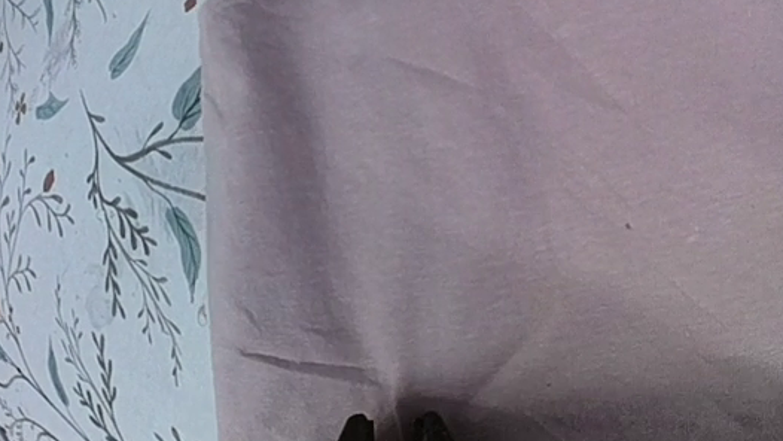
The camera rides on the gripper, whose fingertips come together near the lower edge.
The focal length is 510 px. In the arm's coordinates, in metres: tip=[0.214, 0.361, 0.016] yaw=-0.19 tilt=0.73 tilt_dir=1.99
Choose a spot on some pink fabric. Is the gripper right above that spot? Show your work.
Pink fabric: pixel (536, 155)
Spot straight below the gripper: (403, 428)
Error right in the picture ≈ 0.029 m
Error up in the picture ≈ 0.055 m
Picture right, in the arm's axes = (cos(yaw), sin(yaw)) = (cos(-0.19), sin(-0.19)) = (0.982, -0.189)
Picture up, in the arm's axes = (-sin(yaw), cos(yaw)) = (0.189, 0.982)
Move = error right * picture right + error up * picture up = 0.029 * (0.982, -0.189) + 0.055 * (0.189, 0.982) = (0.039, 0.049) m
Target = tip + move = (0.214, 0.361) + (0.039, 0.049) = (0.253, 0.410) m
Distance to move = sqrt(0.039^2 + 0.049^2) = 0.063 m
Lined up (within 0.02 m)? 0.063 >= 0.02, so no
